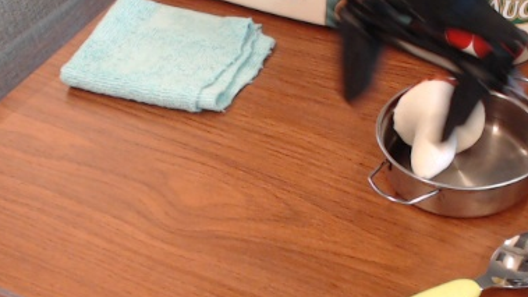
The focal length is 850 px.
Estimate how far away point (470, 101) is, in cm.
39.9
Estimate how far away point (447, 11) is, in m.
0.385
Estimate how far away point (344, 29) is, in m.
0.419
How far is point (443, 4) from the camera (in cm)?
38.3
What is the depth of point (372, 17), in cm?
41.9
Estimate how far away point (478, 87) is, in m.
0.392
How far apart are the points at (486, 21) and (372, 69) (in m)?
0.076
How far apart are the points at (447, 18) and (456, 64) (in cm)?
2.5
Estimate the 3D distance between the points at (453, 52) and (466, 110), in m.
0.028
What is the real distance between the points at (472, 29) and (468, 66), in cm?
1.7
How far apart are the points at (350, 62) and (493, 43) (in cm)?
7.3
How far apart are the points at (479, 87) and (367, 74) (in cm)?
7.3
